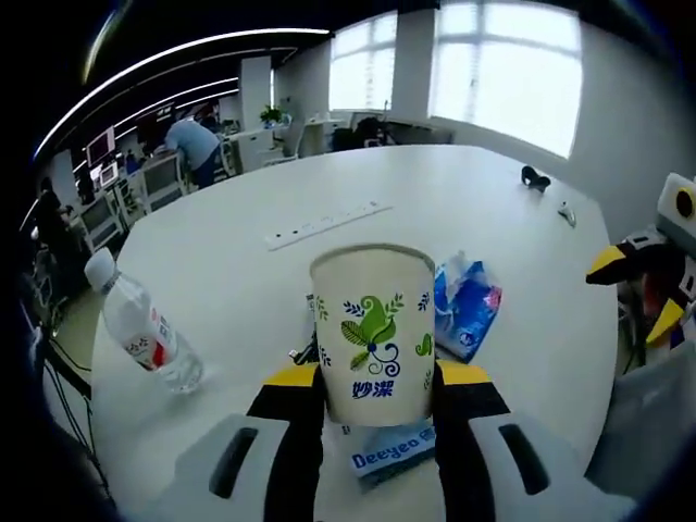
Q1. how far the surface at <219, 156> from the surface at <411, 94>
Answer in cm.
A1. roughly 245.2 cm

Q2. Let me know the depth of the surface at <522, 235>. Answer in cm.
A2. roughly 45.9 cm

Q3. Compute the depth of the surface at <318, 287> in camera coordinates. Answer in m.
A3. roughly 0.110 m

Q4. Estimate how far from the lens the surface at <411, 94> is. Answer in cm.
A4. roughly 228.8 cm

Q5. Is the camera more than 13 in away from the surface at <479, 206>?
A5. yes

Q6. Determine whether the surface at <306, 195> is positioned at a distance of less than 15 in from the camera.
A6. no

